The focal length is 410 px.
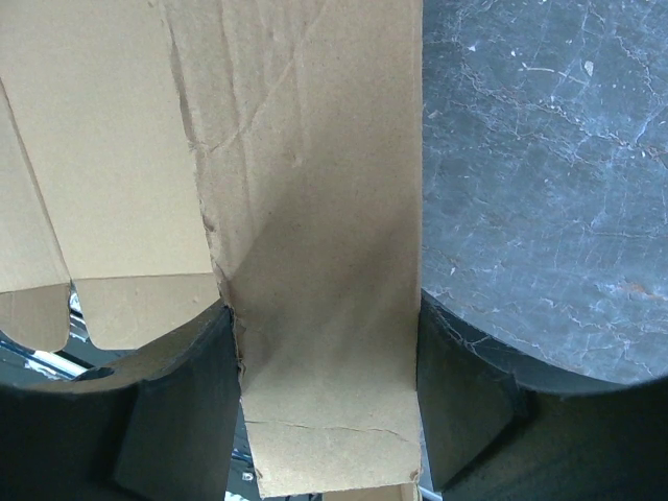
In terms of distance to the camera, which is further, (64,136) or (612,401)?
(64,136)

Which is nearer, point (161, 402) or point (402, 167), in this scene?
point (161, 402)

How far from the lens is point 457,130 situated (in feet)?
0.903

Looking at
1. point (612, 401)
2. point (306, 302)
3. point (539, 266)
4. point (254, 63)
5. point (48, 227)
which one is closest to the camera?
point (612, 401)

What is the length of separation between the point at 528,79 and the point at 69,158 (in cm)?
30.8

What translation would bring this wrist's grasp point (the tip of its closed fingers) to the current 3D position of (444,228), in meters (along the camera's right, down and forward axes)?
(0.084, -0.034, 0.154)

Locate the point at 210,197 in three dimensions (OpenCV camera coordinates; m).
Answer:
(-0.032, -0.014, 0.106)

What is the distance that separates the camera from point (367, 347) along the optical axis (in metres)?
0.125

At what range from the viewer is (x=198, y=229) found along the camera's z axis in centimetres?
29.3

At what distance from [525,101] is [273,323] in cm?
23.9

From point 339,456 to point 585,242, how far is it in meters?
0.264

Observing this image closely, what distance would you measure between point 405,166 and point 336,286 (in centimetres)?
3.8

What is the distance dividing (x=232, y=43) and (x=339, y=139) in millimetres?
33

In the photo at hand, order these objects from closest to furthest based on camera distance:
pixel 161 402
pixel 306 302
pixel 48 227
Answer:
pixel 161 402, pixel 306 302, pixel 48 227

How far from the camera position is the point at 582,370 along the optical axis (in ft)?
1.169

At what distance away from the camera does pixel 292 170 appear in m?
0.104

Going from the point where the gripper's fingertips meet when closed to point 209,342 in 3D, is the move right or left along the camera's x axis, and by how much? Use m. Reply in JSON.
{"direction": "left", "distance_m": 0.027}

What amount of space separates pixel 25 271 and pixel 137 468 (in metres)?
0.310

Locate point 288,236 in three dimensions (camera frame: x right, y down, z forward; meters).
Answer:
(-0.012, -0.004, 0.111)

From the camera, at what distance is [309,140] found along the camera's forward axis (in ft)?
0.334

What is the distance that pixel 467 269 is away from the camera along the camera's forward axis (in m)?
0.317

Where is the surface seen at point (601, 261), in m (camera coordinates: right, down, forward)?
(0.208, 0.008, 0.314)

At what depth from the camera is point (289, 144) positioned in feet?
0.335

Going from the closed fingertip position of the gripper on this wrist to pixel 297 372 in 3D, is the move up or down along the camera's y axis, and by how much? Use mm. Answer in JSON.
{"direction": "down", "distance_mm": 21}

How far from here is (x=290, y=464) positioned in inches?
5.60

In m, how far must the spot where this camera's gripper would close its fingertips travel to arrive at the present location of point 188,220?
0.178

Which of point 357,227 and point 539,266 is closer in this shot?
point 357,227
